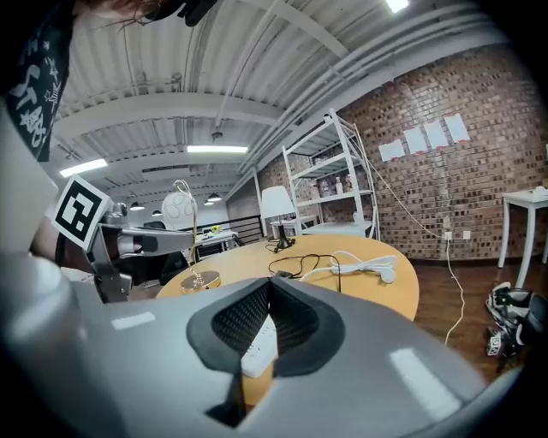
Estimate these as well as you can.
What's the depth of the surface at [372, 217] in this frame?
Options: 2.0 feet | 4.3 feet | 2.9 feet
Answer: 4.3 feet
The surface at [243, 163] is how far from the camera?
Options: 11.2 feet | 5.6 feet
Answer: 11.2 feet
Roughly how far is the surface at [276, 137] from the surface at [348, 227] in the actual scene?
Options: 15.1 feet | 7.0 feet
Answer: 7.0 feet
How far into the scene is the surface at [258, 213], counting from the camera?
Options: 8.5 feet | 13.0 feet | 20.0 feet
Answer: 13.0 feet
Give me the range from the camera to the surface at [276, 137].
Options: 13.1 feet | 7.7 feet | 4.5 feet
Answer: 7.7 feet
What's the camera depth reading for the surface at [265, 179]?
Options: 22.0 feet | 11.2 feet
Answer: 11.2 feet
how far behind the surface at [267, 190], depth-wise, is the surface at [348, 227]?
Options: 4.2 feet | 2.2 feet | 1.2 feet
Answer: 2.2 feet
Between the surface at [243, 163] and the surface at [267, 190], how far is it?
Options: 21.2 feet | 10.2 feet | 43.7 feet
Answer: 10.2 feet
